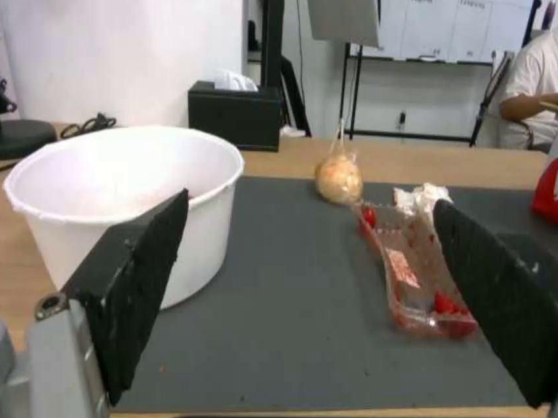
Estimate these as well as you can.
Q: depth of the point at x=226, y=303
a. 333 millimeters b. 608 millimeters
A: a. 333 millimeters
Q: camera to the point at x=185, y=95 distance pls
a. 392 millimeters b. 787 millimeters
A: b. 787 millimeters
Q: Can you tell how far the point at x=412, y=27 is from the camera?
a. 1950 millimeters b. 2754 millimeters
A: b. 2754 millimeters
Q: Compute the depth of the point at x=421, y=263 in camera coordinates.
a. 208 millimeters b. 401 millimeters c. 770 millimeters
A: b. 401 millimeters
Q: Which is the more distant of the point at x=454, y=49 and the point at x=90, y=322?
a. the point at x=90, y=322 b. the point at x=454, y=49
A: b. the point at x=454, y=49
